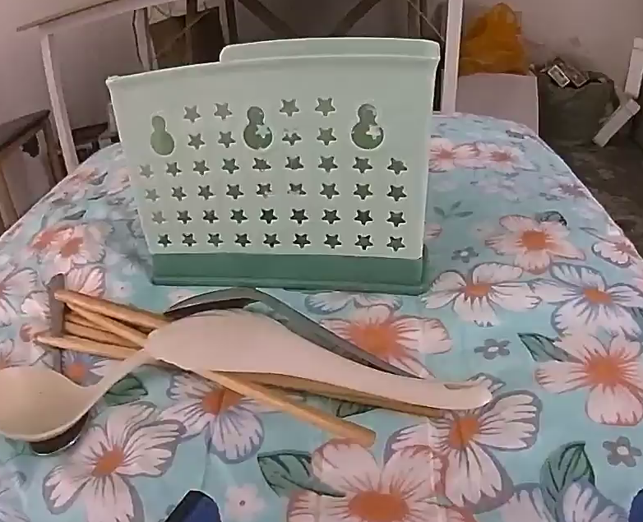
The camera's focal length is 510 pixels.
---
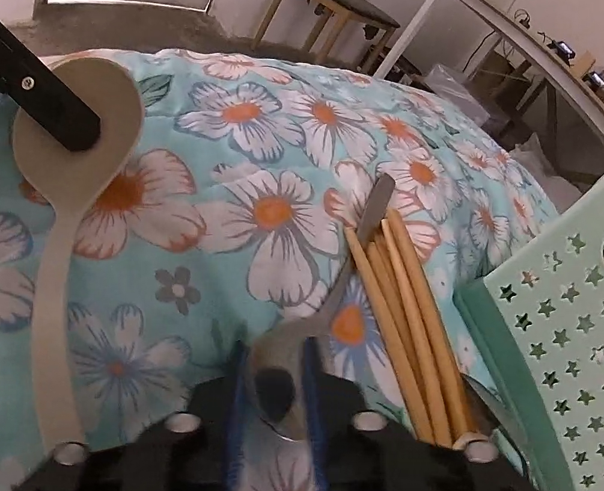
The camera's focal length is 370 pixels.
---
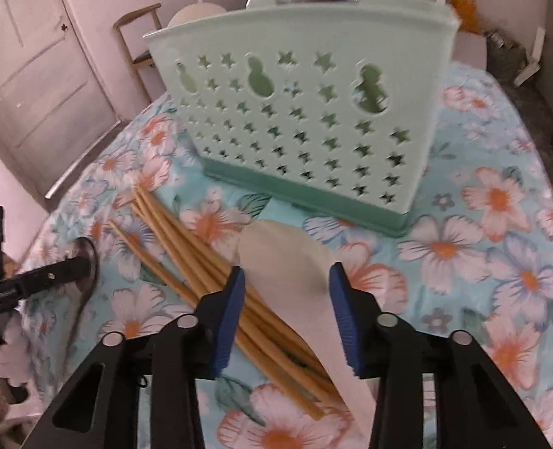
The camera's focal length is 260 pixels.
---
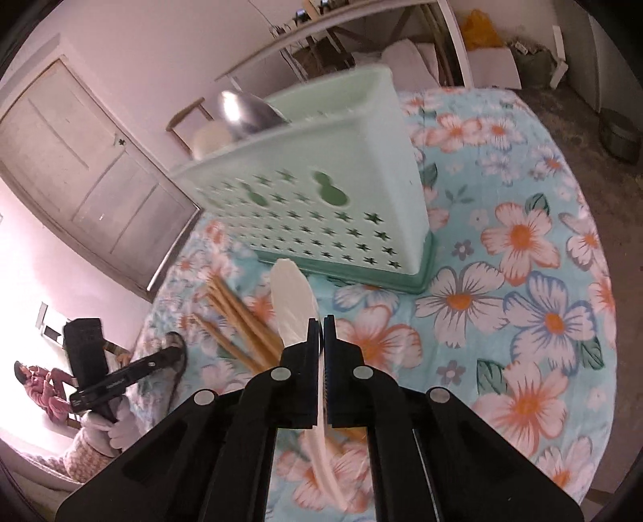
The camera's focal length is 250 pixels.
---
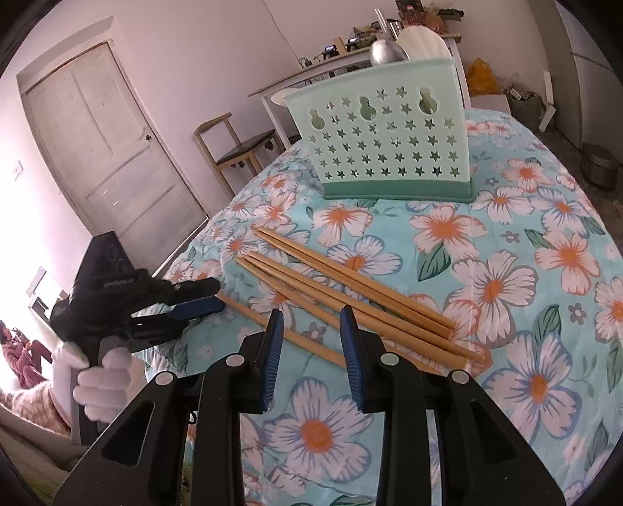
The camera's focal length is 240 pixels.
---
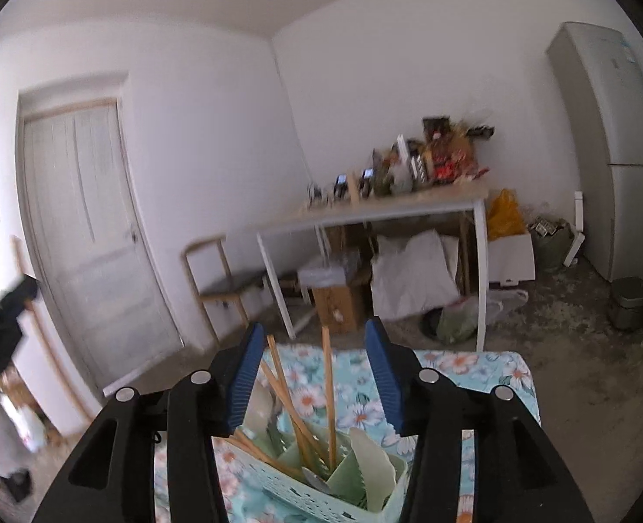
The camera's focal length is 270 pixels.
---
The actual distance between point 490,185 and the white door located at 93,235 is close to 111.5 inches.
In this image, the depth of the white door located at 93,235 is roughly 50.1 inches.
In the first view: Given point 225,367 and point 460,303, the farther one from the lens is point 460,303.
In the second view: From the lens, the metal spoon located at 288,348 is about 5.3 inches away.
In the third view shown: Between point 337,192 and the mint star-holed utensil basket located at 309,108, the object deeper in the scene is point 337,192.
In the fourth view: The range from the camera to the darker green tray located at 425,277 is 6.8 inches.
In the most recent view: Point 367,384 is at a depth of 16.4 inches.
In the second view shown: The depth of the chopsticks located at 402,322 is 7.0 inches.
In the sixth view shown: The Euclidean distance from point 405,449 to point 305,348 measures 13.7 inches.
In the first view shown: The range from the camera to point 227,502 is 7.2 inches.
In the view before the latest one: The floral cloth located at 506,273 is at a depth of 5.0 inches.
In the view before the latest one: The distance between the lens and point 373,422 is 4.0 inches.
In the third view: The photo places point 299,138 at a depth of 5.8 inches.
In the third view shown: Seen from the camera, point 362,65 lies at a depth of 3.5 inches.
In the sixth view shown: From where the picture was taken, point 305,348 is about 23.1 inches away.
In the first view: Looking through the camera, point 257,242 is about 12.3 inches away.
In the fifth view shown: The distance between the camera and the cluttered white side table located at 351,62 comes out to 32.6 inches.
